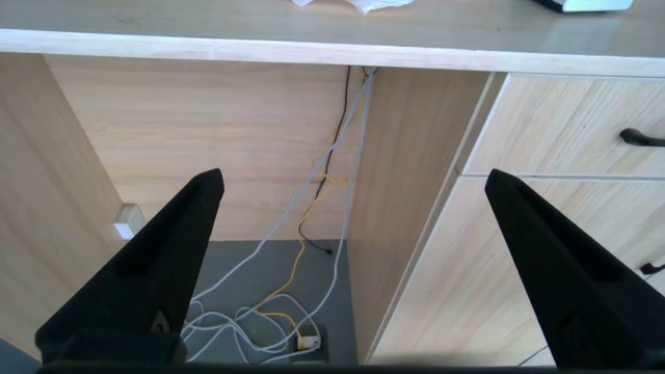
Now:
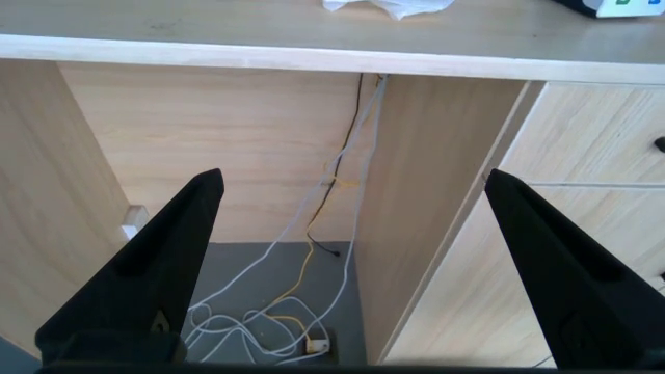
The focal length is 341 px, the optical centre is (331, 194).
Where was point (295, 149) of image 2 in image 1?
[285, 146]
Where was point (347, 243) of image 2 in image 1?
[337, 241]
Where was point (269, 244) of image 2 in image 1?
[259, 242]
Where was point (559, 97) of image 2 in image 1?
[522, 88]
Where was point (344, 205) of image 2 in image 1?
[335, 202]
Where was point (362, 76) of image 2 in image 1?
[348, 73]
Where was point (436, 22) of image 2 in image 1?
[402, 16]
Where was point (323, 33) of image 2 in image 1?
[290, 27]
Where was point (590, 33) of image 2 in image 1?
[556, 27]
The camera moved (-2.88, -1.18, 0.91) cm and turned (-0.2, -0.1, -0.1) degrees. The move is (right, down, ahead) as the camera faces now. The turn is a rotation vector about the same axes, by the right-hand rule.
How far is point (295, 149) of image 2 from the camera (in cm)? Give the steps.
Match in image 1: (285, 146)
Lens distortion: small
Corrected for the turn = (285, 146) rotated by (0.2, 0.1, 0.1) degrees = (286, 145)
Shift in x = 286 - 295 = -9 px, too small to triangulate
Depth by eye ≈ 94.4 cm
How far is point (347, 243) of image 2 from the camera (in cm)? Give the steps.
Match in image 1: (337, 241)
Lens distortion: small
Corrected for the turn = (337, 241) rotated by (0.2, 0.1, 0.1) degrees = (338, 240)
Shift in x = 338 - 347 = -9 px, too small to triangulate
Depth by eye ≈ 124.1 cm
